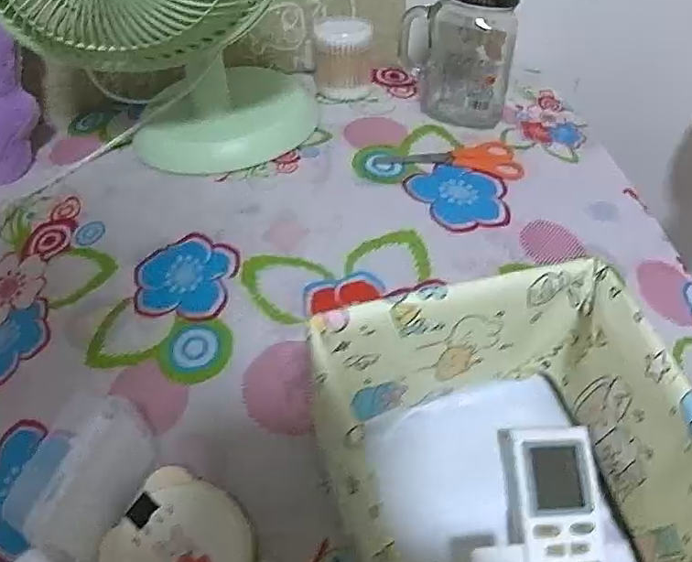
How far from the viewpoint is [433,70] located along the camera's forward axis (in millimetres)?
490

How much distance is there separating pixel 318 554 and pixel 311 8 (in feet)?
1.69

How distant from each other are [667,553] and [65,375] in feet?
1.20

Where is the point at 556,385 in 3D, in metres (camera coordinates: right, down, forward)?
(0.122, 0.054, 0.304)

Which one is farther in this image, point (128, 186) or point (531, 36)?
point (531, 36)

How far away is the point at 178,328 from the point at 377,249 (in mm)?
148

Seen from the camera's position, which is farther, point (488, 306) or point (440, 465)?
point (440, 465)

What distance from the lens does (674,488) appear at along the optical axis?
21.3 centimetres

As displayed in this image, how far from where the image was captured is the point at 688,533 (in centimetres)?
20.1

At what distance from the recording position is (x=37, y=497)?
0.22 m

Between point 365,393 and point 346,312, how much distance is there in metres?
0.05

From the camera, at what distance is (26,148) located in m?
0.49

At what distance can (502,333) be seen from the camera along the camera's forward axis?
0.893 ft

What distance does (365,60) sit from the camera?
1.716 ft

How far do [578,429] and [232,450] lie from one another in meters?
0.19

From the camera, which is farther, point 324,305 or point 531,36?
point 531,36

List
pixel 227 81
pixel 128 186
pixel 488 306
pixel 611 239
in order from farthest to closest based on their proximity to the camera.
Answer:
1. pixel 227 81
2. pixel 128 186
3. pixel 611 239
4. pixel 488 306

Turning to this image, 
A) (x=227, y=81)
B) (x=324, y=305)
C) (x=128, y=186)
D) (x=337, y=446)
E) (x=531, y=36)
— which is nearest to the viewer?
(x=337, y=446)

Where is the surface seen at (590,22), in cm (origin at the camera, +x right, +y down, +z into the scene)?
(29.4, -33.0, 58.9)

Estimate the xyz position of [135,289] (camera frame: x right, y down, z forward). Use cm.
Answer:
(-14.6, 0.2, 38.0)

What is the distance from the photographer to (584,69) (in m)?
0.64

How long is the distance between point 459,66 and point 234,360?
0.32 metres

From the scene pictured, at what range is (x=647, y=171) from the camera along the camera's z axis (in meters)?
0.78
